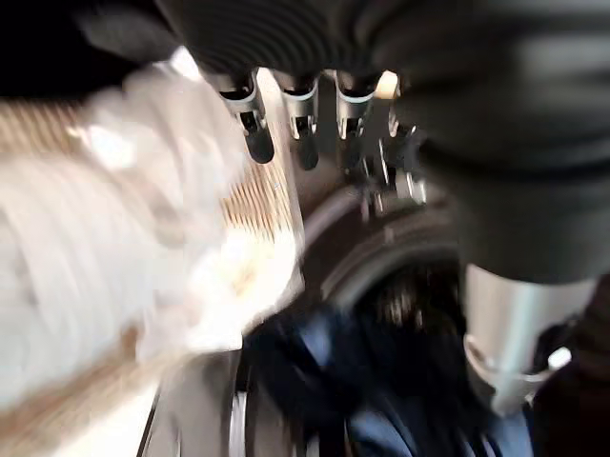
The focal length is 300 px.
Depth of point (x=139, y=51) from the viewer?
around 226 millimetres
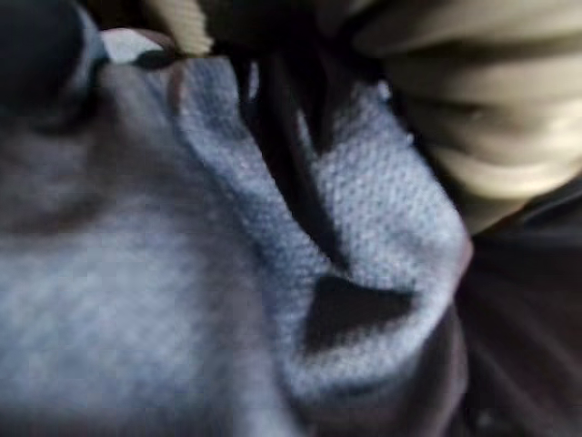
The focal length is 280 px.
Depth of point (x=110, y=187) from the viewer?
around 63 millimetres
